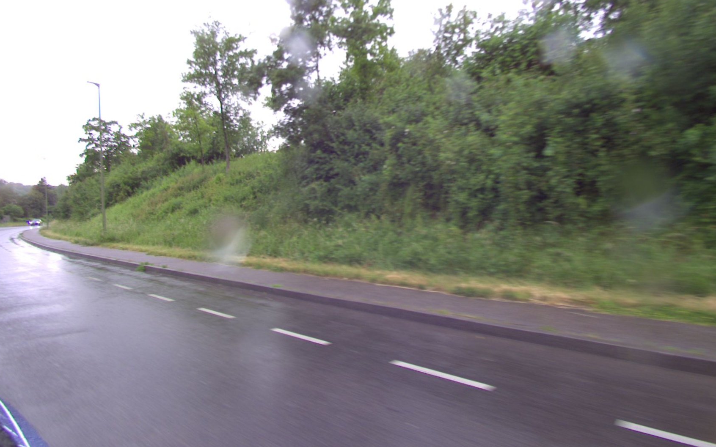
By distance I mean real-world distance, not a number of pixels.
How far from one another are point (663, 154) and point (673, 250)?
6.98 feet

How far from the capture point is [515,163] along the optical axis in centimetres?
898

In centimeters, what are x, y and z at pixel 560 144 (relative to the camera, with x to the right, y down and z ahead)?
(415, -157, 872)

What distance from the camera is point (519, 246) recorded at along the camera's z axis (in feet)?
27.0

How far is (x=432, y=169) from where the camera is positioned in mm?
11491

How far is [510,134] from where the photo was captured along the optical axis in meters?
10.2

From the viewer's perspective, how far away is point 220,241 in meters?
14.6

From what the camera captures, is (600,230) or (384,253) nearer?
(600,230)

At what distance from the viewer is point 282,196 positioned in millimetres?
16462

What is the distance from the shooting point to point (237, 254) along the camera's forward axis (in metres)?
13.6

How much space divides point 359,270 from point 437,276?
1.88 m

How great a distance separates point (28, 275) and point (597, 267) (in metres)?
14.0

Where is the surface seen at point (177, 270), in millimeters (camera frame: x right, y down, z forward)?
(-4692, 1201, 10886)

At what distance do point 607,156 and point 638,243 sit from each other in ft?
6.92

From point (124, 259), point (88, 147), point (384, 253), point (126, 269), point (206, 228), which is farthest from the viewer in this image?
point (88, 147)

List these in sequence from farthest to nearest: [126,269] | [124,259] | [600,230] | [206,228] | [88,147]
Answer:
[88,147] > [206,228] > [124,259] > [126,269] > [600,230]

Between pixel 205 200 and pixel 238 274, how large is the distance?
13858 millimetres

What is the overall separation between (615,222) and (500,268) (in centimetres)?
247

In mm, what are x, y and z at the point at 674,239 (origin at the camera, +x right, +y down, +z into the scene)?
(5308, 248, 7242)

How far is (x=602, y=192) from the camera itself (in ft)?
28.6

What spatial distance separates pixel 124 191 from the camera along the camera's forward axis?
3432 cm

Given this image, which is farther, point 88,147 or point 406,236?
point 88,147

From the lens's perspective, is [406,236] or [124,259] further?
[124,259]
